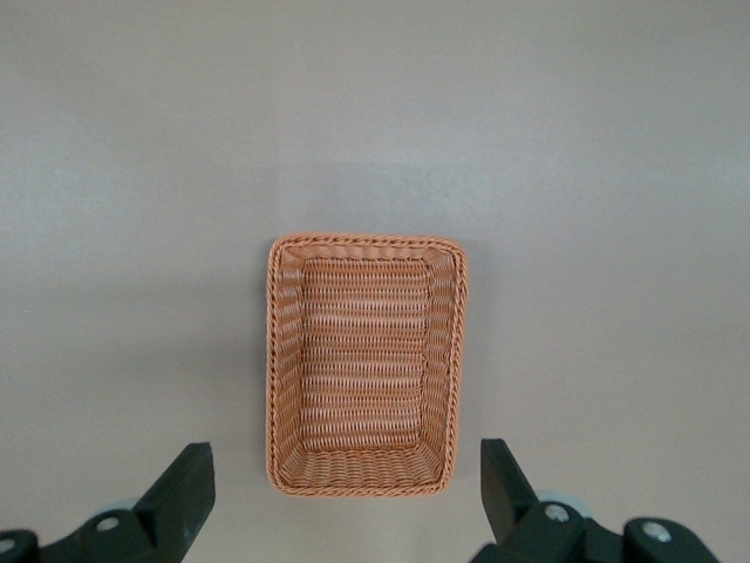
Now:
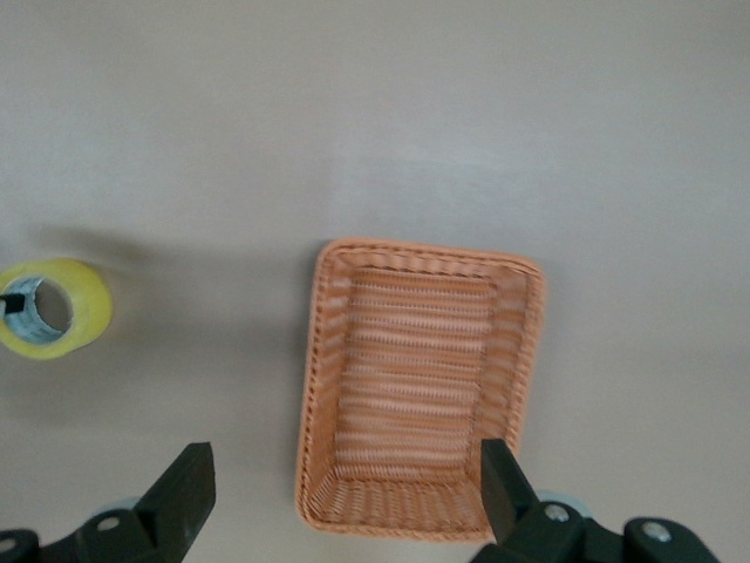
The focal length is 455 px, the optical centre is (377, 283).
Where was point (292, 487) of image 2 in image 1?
[263, 459]
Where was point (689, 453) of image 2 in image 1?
[613, 401]
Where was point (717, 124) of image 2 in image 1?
[607, 113]
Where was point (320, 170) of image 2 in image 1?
[266, 176]
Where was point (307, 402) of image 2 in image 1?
[270, 381]
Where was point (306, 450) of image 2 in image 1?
[273, 424]
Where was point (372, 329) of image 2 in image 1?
[323, 313]
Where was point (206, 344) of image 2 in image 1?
[177, 339]
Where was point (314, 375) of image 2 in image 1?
[274, 357]
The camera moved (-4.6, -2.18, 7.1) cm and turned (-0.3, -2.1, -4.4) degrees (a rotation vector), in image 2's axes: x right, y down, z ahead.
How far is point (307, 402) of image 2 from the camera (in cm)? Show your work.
In image 1: (270, 381)
Lens distortion: small
Corrected for the turn = (270, 381) rotated by (0.3, 2.1, 4.4) degrees = (281, 370)
Shift in y = 370 - 402 = -32 px
Pixels from centre = 370 - 283 = 87 px
Depth = (focal length * move down - pixels from centre * move ahead) / shift = (455 * (-2.18) - 87 * 7.1) / (-32) = (-991.9 - 617.7) / (-32) = -1609.6 / (-32) = 50.3 cm
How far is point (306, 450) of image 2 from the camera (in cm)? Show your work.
In image 1: (273, 424)
Lens distortion: small
Corrected for the turn = (273, 424) rotated by (0.3, 2.1, 4.4) degrees = (280, 413)
Shift in y = 413 - 450 = -37 px
Pixels from centre = 413 - 283 = 130 px
Depth = (focal length * move down - pixels from centre * move ahead) / shift = (455 * (-2.18) - 130 * 7.1) / (-37) = (-991.9 - 923) / (-37) = -1914.9 / (-37) = 51.8 cm
